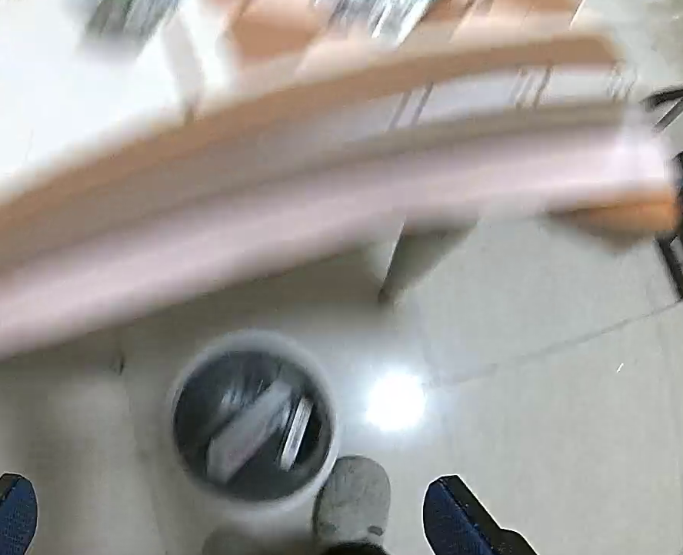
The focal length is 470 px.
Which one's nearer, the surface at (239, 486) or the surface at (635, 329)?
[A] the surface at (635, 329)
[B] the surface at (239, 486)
B

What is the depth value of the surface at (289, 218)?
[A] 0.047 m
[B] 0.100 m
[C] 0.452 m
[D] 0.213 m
D

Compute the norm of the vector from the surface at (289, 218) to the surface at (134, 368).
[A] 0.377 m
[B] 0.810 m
B

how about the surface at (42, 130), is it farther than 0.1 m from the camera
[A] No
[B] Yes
B

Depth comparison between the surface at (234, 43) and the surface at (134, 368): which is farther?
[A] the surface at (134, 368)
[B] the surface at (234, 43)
A

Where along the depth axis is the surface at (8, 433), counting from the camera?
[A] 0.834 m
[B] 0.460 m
A

